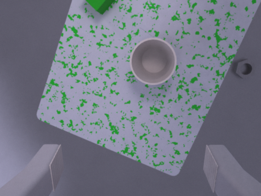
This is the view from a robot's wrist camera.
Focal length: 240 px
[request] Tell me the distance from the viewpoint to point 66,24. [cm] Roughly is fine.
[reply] I'd estimate 49 cm.
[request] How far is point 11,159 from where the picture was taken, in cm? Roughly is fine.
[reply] About 56 cm from the camera.
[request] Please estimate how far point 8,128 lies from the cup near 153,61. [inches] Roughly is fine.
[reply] About 14 in, straight-line.
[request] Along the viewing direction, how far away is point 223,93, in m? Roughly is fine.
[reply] Around 0.48 m.
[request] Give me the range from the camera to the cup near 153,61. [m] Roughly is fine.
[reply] The cup near 153,61 sits about 0.48 m away.
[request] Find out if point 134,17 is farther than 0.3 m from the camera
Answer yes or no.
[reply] yes
